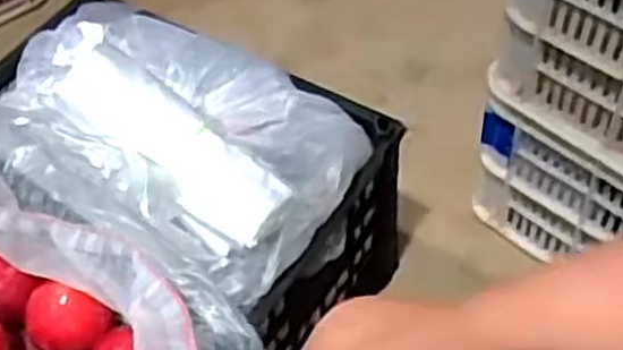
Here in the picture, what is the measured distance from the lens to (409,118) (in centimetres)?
134.6

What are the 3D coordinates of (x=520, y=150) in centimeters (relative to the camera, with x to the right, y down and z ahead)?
(23.1, -2.7, 100.4)

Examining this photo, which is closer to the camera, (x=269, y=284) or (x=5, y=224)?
(x=5, y=224)

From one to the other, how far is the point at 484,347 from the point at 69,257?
0.26 metres

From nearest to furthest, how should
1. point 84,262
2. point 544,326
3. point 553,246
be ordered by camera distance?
point 544,326 → point 84,262 → point 553,246

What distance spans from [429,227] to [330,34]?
1.181ft

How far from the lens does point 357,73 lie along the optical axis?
1313 mm

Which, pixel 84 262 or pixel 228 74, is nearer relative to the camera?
pixel 84 262

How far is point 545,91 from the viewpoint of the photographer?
923mm

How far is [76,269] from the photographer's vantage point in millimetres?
507

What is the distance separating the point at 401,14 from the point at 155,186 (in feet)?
2.18

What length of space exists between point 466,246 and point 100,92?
48.7 centimetres

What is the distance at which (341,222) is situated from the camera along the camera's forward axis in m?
0.87

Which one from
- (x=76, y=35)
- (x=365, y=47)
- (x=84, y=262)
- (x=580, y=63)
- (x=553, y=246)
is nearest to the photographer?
(x=84, y=262)

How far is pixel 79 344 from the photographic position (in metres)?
0.52

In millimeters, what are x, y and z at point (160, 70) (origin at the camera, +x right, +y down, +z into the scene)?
(-155, -107, 919)

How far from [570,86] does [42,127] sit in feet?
1.66

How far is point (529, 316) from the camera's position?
36.0 centimetres

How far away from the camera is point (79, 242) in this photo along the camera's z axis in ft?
1.67

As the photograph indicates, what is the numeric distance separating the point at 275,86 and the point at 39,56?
10.63 inches

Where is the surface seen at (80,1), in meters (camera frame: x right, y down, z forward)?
(-0.260, -0.196, 1.012)

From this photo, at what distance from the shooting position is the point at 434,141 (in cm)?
135.2

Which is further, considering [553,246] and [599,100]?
[553,246]
